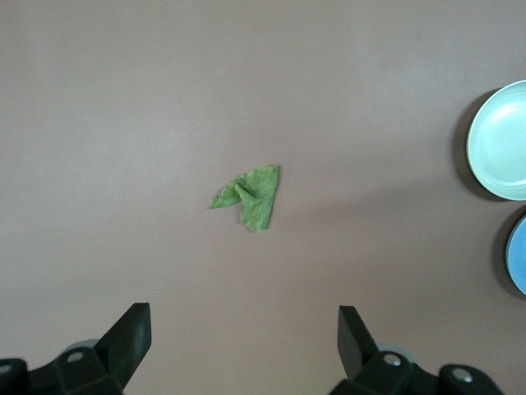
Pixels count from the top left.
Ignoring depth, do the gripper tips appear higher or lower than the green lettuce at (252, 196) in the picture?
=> Lower
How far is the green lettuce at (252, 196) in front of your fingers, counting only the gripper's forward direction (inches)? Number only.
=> 15
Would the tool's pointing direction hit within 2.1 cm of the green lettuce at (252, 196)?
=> No
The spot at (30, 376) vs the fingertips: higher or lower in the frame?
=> Lower
